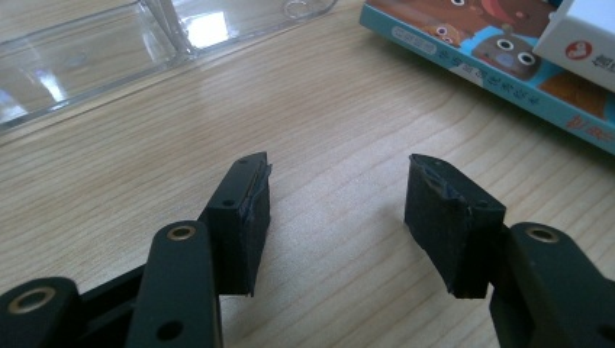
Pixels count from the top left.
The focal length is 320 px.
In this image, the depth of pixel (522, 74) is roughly 0.116 m.
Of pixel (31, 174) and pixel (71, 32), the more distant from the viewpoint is pixel (71, 32).
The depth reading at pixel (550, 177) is 0.121 m.
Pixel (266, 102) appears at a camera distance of 0.131 m.
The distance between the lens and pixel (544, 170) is 0.122 m.
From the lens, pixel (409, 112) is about 0.132 m away.
